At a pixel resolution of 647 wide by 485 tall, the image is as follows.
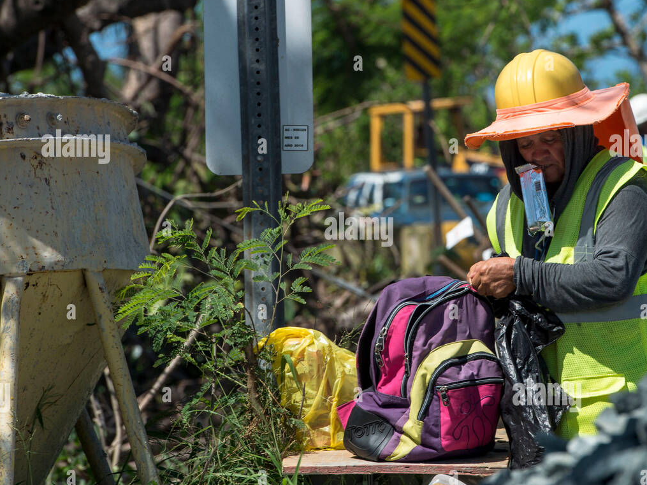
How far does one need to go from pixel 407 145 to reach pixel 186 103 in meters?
10.1

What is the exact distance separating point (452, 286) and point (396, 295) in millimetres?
185

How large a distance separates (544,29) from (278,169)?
1712 cm

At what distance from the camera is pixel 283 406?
2906mm

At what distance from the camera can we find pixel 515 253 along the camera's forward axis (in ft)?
8.86

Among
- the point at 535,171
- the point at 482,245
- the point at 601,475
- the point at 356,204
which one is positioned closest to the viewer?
the point at 601,475

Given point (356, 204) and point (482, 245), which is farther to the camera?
point (356, 204)

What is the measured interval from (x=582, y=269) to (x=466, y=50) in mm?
18508

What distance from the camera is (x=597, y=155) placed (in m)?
2.58

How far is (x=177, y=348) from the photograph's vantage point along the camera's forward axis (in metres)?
2.86

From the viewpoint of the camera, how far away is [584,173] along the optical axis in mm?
2566

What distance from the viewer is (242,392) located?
2.92 metres

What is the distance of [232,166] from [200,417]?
943mm

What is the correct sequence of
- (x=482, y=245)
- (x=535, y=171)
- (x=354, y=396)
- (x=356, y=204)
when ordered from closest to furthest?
(x=535, y=171) → (x=354, y=396) → (x=482, y=245) → (x=356, y=204)

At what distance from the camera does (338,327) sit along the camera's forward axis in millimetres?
4836

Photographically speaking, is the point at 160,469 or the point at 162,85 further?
the point at 162,85

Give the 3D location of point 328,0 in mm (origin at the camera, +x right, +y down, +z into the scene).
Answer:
(55, -2517, 8964)

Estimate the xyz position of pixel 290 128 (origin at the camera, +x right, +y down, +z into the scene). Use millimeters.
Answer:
(-124, -437, 3299)

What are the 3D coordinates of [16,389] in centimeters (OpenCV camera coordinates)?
(-95, 46, 269)

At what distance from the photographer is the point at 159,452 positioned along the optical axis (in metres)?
3.15

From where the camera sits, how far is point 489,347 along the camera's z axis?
2.71 m

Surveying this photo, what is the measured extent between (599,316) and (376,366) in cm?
75
